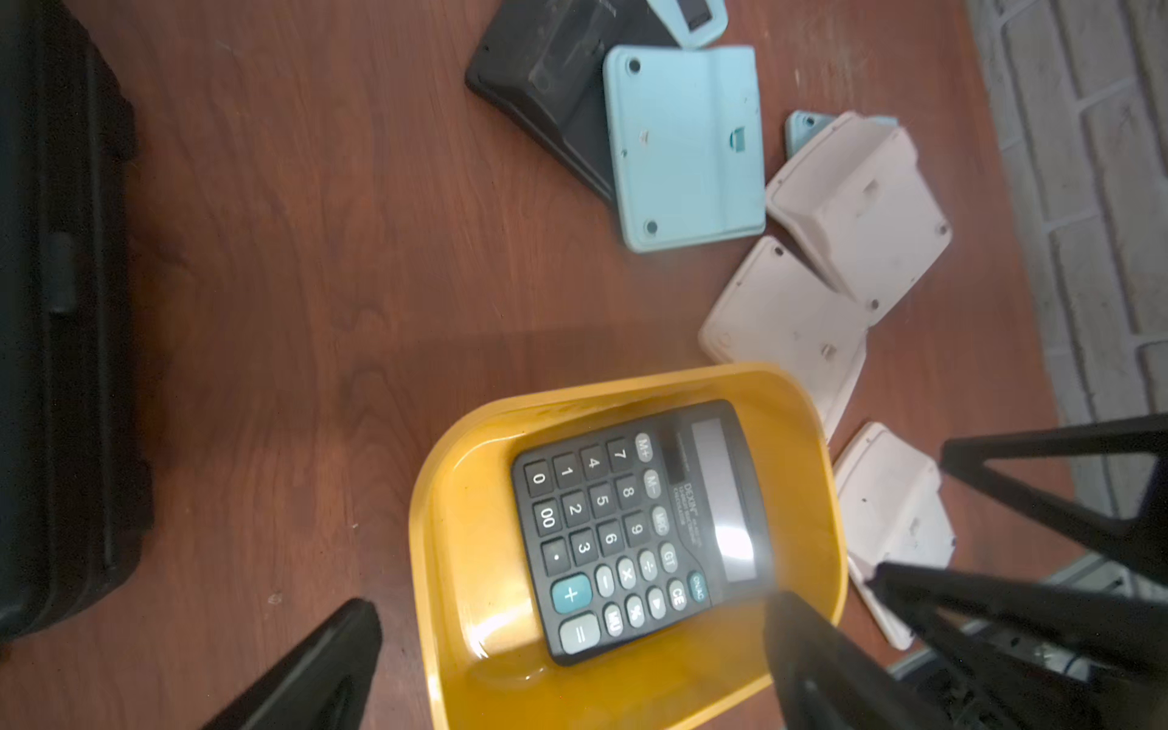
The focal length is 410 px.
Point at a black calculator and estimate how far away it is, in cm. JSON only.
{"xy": [639, 497], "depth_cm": 24.5}
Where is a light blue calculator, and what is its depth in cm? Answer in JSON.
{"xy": [679, 97], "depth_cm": 27.3}
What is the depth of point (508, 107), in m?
0.262
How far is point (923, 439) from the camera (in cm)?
39.2
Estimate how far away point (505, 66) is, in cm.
25.3
